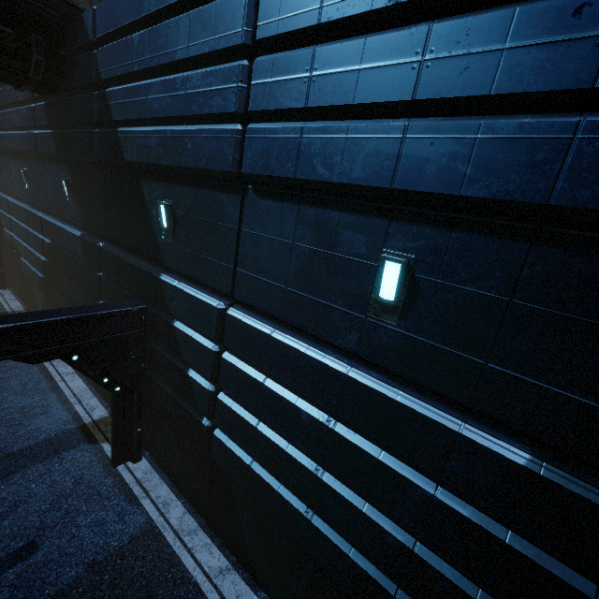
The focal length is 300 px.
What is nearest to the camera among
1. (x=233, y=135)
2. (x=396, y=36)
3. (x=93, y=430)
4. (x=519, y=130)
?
(x=519, y=130)

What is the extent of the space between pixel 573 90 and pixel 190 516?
10355mm

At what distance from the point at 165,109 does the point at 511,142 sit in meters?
6.28

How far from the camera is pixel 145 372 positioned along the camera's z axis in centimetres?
821

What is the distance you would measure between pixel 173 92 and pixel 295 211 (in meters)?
3.81

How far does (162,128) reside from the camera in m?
6.32

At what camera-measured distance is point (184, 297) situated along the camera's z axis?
6547 millimetres

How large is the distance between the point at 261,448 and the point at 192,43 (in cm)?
748

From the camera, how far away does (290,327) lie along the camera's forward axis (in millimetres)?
5320

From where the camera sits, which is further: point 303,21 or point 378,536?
point 378,536

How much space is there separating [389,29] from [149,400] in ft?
31.9

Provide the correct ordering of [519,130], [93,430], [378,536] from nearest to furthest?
[519,130]
[378,536]
[93,430]

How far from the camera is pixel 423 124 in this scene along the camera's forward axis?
3.24 meters

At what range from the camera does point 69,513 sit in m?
7.30

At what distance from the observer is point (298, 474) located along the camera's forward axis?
5.07m

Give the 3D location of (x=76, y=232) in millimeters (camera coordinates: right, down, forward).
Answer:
(-7680, -2302, 10305)

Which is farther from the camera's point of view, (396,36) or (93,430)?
(93,430)

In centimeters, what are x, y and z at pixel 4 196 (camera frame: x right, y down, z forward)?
(-1628, -570, 1652)

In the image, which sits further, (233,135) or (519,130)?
(233,135)

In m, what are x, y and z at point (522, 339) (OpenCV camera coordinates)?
(2.32, 0.41, 3.11)

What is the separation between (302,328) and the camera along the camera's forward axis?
193 inches

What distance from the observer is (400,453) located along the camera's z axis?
3891 millimetres

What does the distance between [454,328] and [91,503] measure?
9.53 meters
